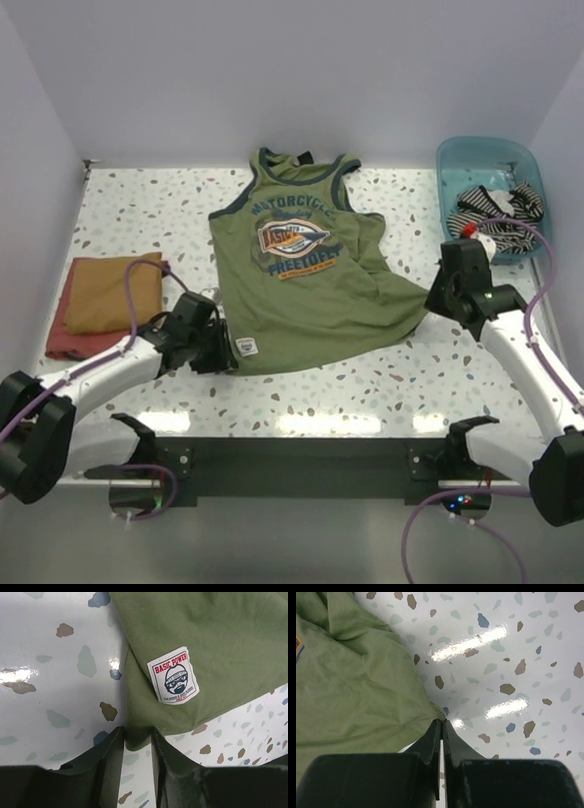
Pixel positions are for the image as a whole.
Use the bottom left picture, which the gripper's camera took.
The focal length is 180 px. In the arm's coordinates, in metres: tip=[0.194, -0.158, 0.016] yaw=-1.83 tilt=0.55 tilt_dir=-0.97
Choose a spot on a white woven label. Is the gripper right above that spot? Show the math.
White woven label: pixel (173, 675)
Spot straight below the gripper: (137, 730)
Offset right in the image: about 0.025 m
Offset up in the image: about 0.048 m
Image right, in the arm's axes = (cos(yaw), sin(yaw)) = (cos(-1.83), sin(-1.83)) = (-0.256, -0.967)
Image up, in the arm's axes = (-sin(yaw), cos(yaw)) = (0.967, -0.256)
Move = offset right * image right + offset up * image up = 0.025 * (-0.256, -0.967) + 0.048 * (0.967, -0.256) = (0.040, -0.036) m
Target = tip + move = (0.194, -0.158) + (0.040, -0.036) = (0.234, -0.194) m
Distance to move = sqrt(0.040^2 + (-0.036)^2) = 0.054 m
Lined up (within 0.02 m)? 0.054 >= 0.02, so no
